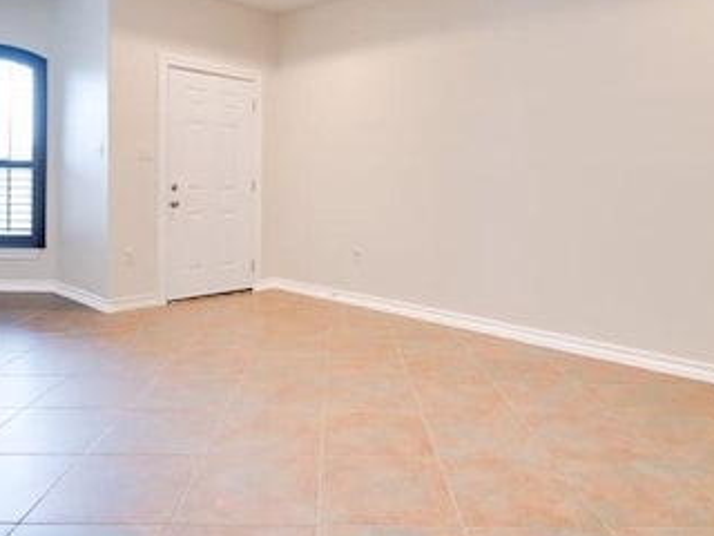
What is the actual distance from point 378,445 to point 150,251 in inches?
121

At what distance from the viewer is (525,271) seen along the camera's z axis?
3.95 meters

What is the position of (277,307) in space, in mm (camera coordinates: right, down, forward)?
(-714, 312, 4904)

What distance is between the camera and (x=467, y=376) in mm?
3321

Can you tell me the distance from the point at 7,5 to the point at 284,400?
16.3ft

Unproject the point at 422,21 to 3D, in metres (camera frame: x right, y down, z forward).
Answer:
(0.54, -2.05, 4.26)

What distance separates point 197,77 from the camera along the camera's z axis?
4820 millimetres

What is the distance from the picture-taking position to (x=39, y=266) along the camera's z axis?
5.42 m

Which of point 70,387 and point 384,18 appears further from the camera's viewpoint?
point 384,18

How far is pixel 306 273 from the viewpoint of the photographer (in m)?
5.43

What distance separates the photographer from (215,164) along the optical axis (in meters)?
5.09

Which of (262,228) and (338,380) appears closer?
(338,380)

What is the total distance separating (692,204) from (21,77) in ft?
19.3

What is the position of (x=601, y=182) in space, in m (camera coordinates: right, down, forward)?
(1.59, -0.58, 3.53)

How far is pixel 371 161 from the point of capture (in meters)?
4.78

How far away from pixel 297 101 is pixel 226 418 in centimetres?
350

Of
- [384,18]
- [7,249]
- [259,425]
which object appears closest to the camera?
[259,425]

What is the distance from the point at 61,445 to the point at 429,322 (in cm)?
280

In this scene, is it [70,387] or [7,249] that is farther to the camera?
[7,249]

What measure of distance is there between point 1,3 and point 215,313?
3.79 m

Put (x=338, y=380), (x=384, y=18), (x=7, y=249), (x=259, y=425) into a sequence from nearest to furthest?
1. (x=259, y=425)
2. (x=338, y=380)
3. (x=384, y=18)
4. (x=7, y=249)

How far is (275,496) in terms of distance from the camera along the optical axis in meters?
2.08

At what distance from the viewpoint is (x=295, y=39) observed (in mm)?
5209
